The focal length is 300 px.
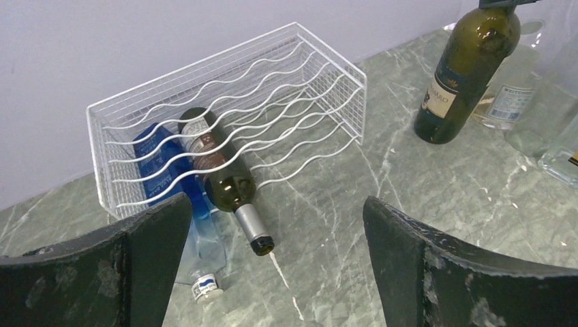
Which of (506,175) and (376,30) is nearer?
(506,175)

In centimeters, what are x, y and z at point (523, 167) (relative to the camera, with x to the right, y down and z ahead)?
(36.5, 0.3, 45.0)

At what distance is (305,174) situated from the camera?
19.54 inches

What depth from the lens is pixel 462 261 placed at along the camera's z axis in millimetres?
69

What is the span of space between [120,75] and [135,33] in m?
0.076

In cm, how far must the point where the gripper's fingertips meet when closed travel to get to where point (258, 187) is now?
33.3

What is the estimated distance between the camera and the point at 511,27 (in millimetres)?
333

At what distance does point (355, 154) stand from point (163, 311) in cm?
43.1

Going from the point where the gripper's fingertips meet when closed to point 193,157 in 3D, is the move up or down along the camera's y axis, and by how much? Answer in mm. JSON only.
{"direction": "up", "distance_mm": 30}

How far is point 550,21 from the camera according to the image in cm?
39.0

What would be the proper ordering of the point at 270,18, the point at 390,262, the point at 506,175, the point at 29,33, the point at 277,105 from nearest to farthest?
the point at 390,262
the point at 29,33
the point at 506,175
the point at 270,18
the point at 277,105

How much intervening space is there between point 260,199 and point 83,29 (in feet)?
1.172

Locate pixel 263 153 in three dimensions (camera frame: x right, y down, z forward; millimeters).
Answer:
(-45, -21, 535)

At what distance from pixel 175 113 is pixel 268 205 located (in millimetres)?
229

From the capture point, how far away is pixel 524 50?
1.372 ft

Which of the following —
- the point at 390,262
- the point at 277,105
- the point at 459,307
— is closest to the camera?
the point at 459,307

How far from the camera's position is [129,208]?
14.56 inches

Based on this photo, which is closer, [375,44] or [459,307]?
[459,307]

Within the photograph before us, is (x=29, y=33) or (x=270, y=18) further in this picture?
(x=270, y=18)

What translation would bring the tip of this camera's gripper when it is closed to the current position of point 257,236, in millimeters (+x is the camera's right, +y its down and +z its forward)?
(-33, 73, 226)

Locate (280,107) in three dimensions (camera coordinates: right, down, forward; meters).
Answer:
(-0.016, -0.117, 0.600)

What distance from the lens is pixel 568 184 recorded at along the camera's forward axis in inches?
16.71

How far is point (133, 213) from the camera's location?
0.380 metres

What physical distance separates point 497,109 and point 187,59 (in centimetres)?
52.4

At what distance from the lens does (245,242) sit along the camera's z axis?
434mm

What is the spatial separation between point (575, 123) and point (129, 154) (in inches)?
25.48

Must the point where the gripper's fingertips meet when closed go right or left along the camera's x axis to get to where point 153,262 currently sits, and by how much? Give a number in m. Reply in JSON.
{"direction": "left", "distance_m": 0.043}
